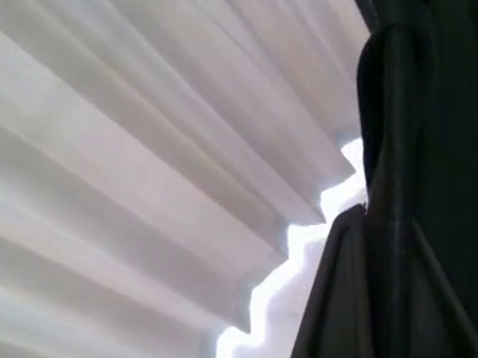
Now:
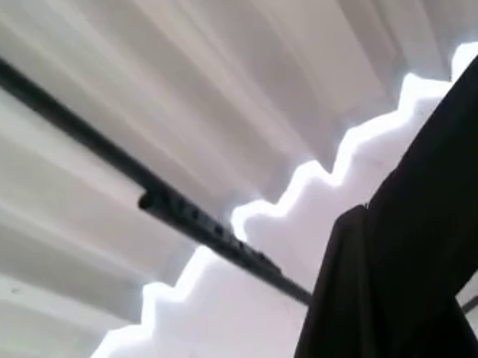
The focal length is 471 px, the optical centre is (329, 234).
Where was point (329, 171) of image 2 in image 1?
[248, 332]
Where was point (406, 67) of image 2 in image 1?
[285, 222]
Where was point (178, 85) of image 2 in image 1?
[81, 309]
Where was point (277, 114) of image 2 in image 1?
[184, 300]
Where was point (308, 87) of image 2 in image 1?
[205, 268]
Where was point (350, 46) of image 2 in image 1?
[230, 224]
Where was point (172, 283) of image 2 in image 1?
out of view
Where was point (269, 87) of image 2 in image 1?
[168, 281]
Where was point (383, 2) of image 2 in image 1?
[247, 181]
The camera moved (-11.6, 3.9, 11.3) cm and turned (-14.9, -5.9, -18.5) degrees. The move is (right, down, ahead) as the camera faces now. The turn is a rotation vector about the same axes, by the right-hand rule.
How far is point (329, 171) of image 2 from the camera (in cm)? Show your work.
Same point in image 1: (248, 332)
Lens distortion: small
Without the rotation = (248, 332) rotated by (14.9, 5.9, 18.5) degrees = (291, 187)
Disparity in x = 291 - 329 = -38 px
Pixels from centre = 291 - 329 = -38 px
Depth = (focal length * move right - pixels from centre * move ahead) / disparity = (471 * (-11.6) - (-38) * 11.3) / (-38) = (-5463.6 - (-429.4)) / (-38) = -5034.2 / (-38) = 132.5 cm
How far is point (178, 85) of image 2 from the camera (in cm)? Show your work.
Same point in image 1: (81, 309)
Lens distortion: small
Without the rotation = (81, 309) rotated by (14.9, 5.9, 18.5) degrees = (145, 115)
Disparity in x = 145 - 178 = -33 px
Pixels from centre = 145 - 329 = -184 px
Depth = (focal length * move right - pixels from centre * move ahead) / disparity = (471 * (-11.6) - (-184) * 11.3) / (-33) = (-5463.6 - (-2079.2)) / (-33) = -3384.4 / (-33) = 102.6 cm
